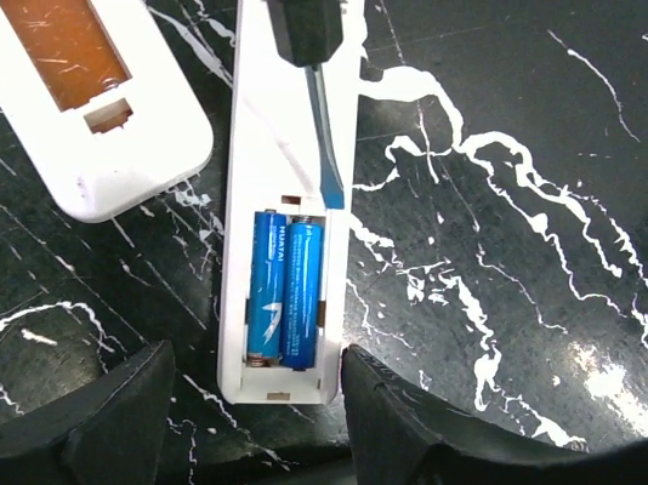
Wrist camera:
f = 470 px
Which of the gripper's sides, left or right, faces away from the white casing at column 96, row 175 from the wrist camera's view? Format: JSON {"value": "right"}
If a person described the screwdriver at column 306, row 24 as being to the left of the white casing at column 96, row 175 here, did they make an error? Format: JSON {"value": "yes"}
Which of the white casing at column 96, row 175 or the screwdriver at column 306, row 24 could the wrist camera touch with a shorter straight move? Format: JSON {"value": "the screwdriver"}
